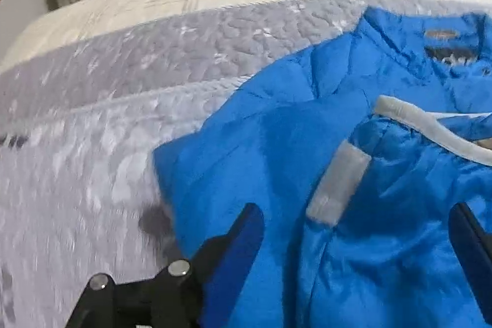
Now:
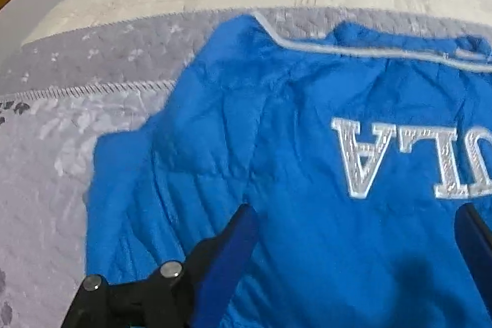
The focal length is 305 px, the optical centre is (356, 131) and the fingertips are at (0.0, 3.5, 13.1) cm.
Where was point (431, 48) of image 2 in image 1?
[445, 28]
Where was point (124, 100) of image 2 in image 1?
[156, 109]
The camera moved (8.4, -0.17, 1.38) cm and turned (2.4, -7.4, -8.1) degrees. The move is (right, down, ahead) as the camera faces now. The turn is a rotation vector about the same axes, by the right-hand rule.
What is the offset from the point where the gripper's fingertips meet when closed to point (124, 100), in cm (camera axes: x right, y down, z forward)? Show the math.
Same point in image 1: (156, 109)
Lens distortion: too large to triangulate
Estimated depth ≈ 23.1 cm
Right of the camera ≈ -22.4 cm
Down from the camera ≈ -3.0 cm
From the fingertips = (right, down, depth) − fingertips = (-22.4, -3.0, 23.1) − (0.0, 3.5, 13.1) = (-22.4, -6.5, 10.0) cm
Between the fingers? no
